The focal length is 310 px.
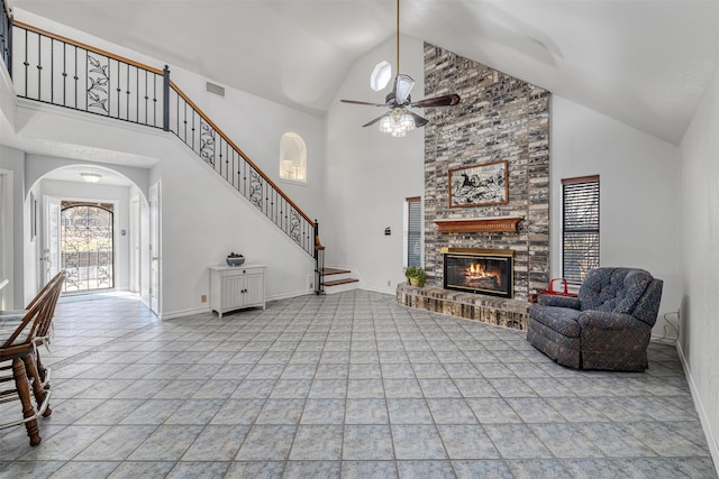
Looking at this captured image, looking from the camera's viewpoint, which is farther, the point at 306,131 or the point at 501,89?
the point at 306,131

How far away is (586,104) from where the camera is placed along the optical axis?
4.25m

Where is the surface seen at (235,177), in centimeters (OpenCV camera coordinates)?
(-287, -143, 713)

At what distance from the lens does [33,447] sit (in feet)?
6.50

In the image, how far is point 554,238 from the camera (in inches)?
186

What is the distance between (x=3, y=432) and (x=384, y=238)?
238 inches

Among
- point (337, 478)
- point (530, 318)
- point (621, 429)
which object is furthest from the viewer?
point (530, 318)

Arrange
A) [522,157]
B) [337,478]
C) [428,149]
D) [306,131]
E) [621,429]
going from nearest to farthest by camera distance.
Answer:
[337,478] < [621,429] < [522,157] < [428,149] < [306,131]

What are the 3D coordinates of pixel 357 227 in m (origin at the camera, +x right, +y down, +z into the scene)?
(-0.04, -0.31, 7.81)

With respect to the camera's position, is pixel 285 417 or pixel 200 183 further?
pixel 200 183

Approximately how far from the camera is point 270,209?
7664mm

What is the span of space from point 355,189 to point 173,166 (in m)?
4.12

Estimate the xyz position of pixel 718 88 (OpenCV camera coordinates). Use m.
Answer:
(2.32, -0.98, 1.99)

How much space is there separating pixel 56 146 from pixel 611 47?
6208 mm

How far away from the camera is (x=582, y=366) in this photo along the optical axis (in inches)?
123

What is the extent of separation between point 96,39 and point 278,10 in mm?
3284

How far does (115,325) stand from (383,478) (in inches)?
184

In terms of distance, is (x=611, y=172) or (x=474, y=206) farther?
(x=474, y=206)

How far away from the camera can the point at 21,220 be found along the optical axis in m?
4.23

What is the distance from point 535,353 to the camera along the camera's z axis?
357 cm

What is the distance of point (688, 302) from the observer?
3146 millimetres

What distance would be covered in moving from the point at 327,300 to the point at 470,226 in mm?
3169

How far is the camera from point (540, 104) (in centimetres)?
481
